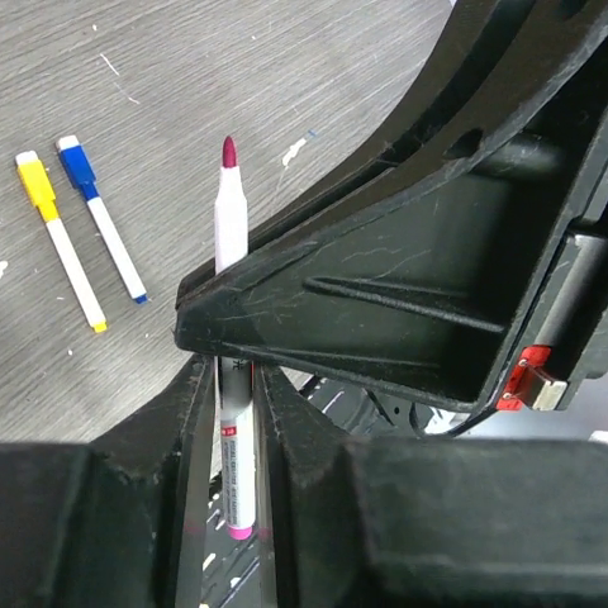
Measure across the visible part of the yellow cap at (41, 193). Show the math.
Actual span ≈ 4.1 cm
Edge pixels: (23, 152), (52, 219)
Apparent span = √((52 − 23)² + (219 − 152)²) = 73 px
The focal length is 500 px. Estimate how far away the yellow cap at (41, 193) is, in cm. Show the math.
Distance = focal length × actual span / apparent span = 500 × 4.1 / 73 = 28.1 cm
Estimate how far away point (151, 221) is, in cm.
33.3
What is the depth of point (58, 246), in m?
0.296
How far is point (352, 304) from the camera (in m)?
0.124
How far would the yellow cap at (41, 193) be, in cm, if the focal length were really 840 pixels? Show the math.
Distance = focal length × actual span / apparent span = 840 × 4.1 / 73 = 47.2 cm
